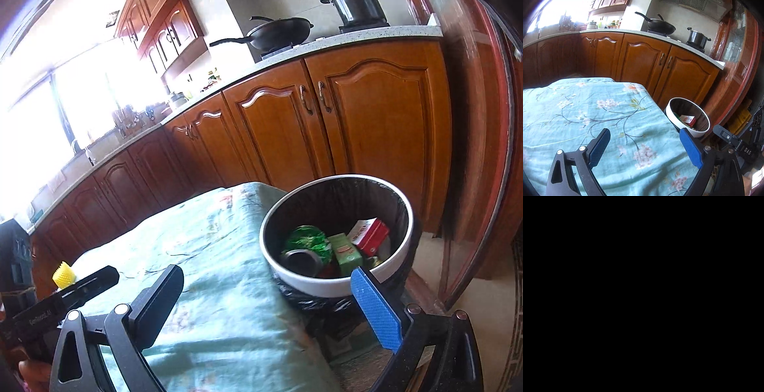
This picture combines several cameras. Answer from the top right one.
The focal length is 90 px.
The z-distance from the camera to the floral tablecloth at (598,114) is 25.3 centimeters.
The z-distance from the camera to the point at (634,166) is 16.6 centimeters.
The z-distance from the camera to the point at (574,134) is 17.7 centimeters.
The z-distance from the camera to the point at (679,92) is 79.0 centimeters.
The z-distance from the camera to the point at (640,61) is 79.1 centimeters.
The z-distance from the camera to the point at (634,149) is 20.2 centimeters.
